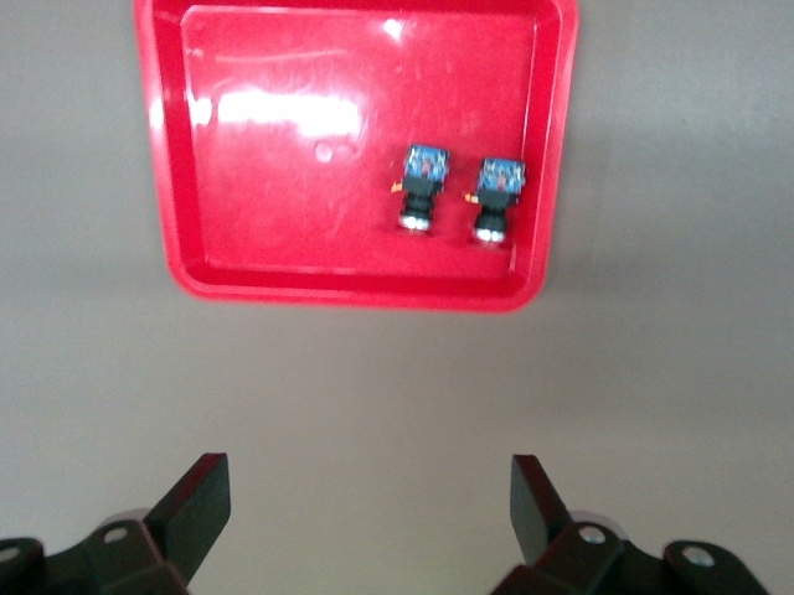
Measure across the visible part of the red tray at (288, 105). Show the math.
Real size ≈ 33.3 cm
Edge pixels: (154, 155), (560, 155)
Size in pixels = 560 - 154 = 406 px
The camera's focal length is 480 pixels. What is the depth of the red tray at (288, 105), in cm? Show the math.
Depth = focal length * real size / size in pixels = 480 * 33.3 / 406 = 39.4 cm
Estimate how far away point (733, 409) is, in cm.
48.8
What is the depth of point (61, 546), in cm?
57.3
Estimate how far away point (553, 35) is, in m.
0.362
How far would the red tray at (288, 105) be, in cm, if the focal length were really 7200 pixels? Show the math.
Depth = focal length * real size / size in pixels = 7200 * 33.3 / 406 = 590.5 cm
